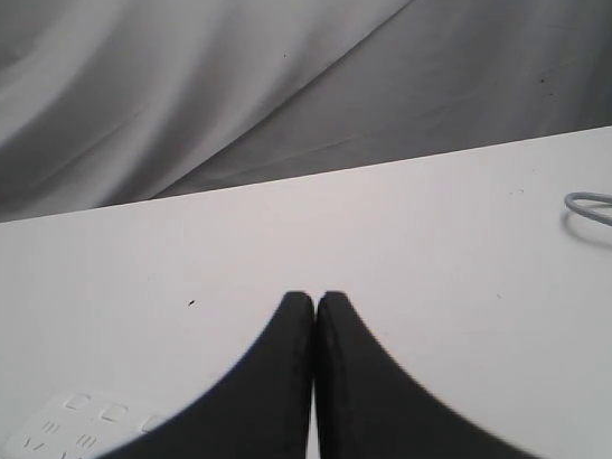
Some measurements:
In camera coordinates, point x=247, y=139 has a depth of 1280 millimeters.
The estimated depth of point x=57, y=354 from the camera is 536 millimeters.
Point x=486, y=227 lies at roughly 515 millimeters from the camera.
Point x=65, y=31 and point x=247, y=139 sit about 455 millimeters from each other.
The distance from the camera to point x=608, y=293 is 397 millimeters.
From point x=247, y=1 to point x=483, y=367 it is 956 millimeters.
Between point x=483, y=367 and point x=65, y=31, the more distant from the lens is point x=65, y=31.
The z-distance from the camera to point x=247, y=1 is 1112 millimeters.
